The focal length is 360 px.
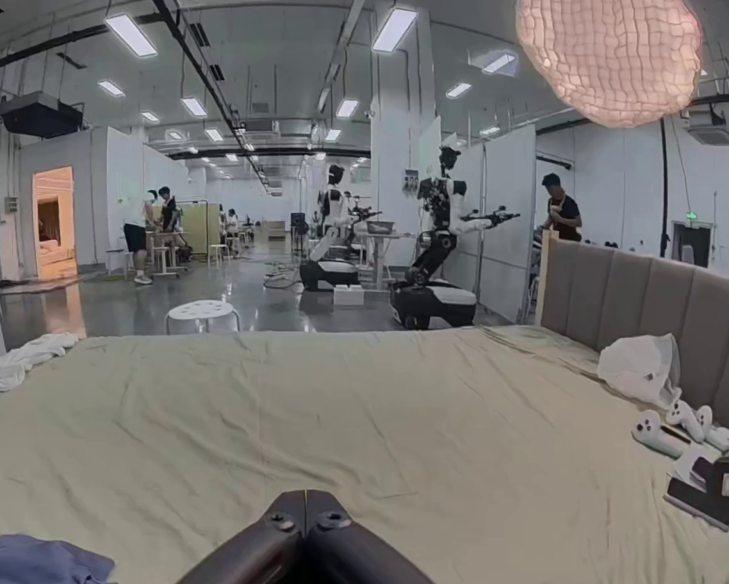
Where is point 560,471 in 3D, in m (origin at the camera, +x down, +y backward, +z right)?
(0.285, -0.513, 0.344)

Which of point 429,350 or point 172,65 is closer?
point 429,350

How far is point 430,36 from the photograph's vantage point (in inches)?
233.56

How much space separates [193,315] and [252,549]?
5.201ft

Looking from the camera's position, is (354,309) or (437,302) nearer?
(437,302)

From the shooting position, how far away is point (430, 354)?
1032 millimetres

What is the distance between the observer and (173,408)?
2.031 ft

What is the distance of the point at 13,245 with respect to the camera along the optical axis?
4.824 meters

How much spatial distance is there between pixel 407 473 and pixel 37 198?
27.513 ft

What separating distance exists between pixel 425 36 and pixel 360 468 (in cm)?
761.1

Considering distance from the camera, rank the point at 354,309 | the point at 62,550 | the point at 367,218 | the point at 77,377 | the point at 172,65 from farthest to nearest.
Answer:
1. the point at 172,65
2. the point at 367,218
3. the point at 354,309
4. the point at 77,377
5. the point at 62,550

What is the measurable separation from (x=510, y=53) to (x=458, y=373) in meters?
8.342

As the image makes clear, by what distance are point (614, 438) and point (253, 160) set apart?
7.588 meters

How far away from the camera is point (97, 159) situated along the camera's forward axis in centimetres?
541.9

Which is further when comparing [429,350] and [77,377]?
[429,350]

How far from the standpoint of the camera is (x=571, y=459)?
1.790 ft

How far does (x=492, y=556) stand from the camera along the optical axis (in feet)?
1.136

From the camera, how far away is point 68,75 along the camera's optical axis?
463.6 centimetres

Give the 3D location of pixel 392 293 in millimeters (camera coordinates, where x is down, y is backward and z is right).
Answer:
(9, -3228, 248)

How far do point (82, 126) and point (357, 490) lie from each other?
8.259 meters

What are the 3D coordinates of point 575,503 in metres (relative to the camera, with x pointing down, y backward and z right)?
(0.300, -0.432, 0.335)

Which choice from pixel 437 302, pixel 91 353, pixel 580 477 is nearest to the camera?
pixel 580 477

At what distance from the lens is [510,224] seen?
3.246 meters
